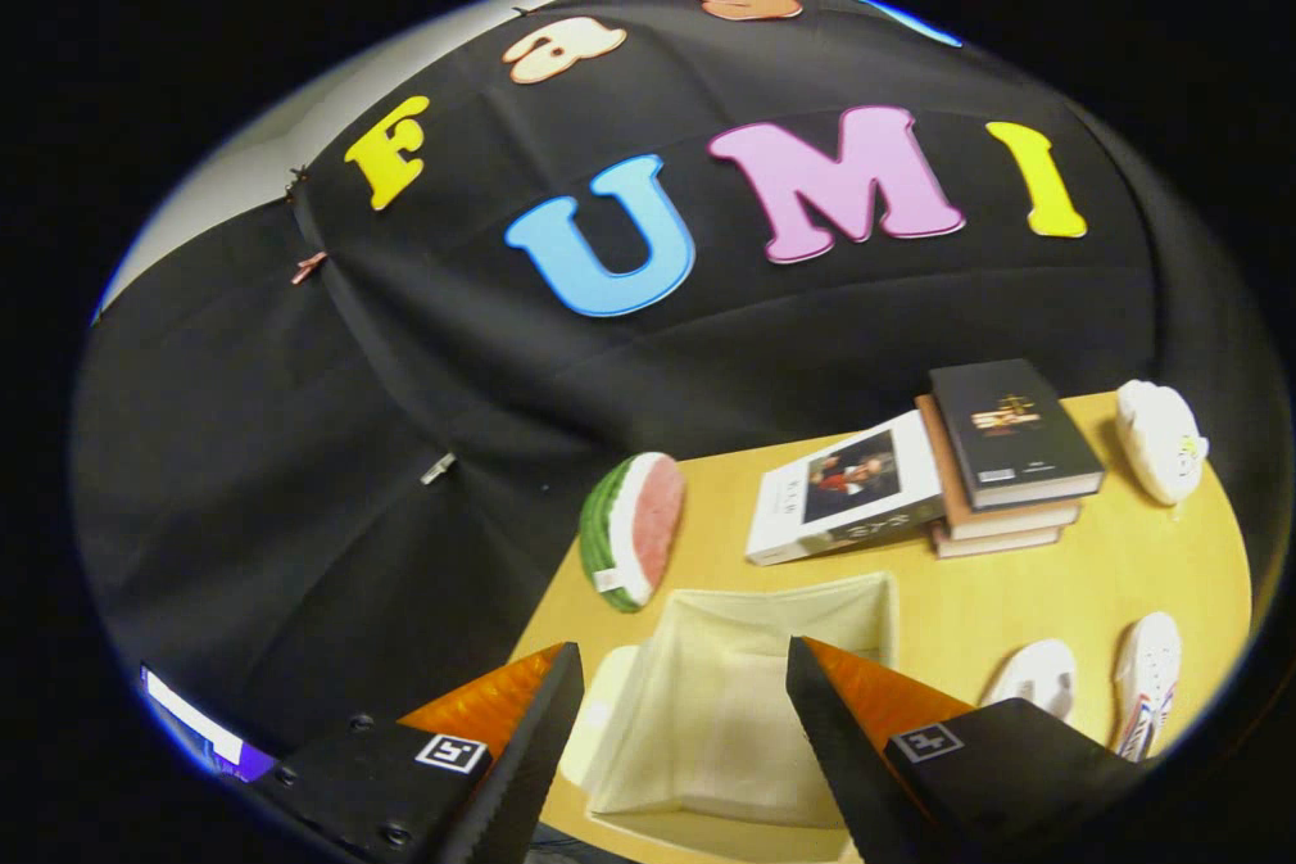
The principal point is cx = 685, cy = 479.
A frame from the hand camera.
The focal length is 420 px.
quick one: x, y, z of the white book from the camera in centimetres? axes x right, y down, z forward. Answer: (19.8, 3.2, 48.7)
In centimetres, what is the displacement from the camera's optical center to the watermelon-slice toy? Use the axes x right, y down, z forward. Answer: (-7.8, 8.6, 60.9)
